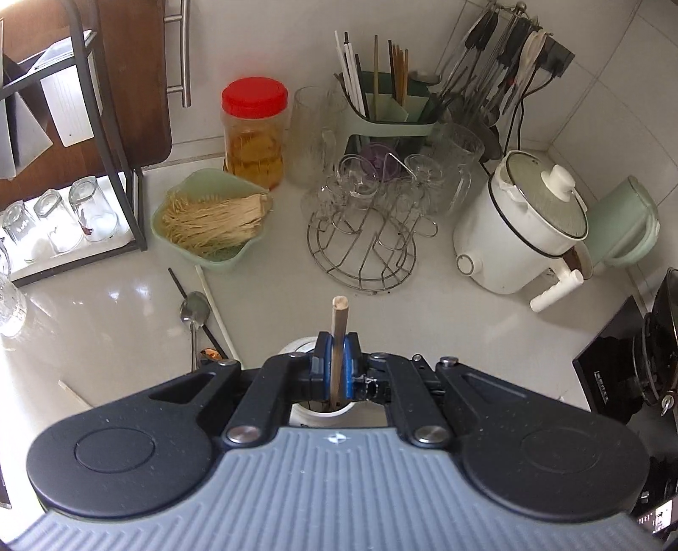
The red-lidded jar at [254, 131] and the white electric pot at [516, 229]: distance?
37.6 cm
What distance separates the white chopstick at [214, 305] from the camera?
37.6 cm
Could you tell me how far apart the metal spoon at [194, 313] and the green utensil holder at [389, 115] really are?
40.2 cm
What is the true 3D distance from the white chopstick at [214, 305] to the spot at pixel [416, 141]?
39.2 cm
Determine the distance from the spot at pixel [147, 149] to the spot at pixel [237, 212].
16.6 cm
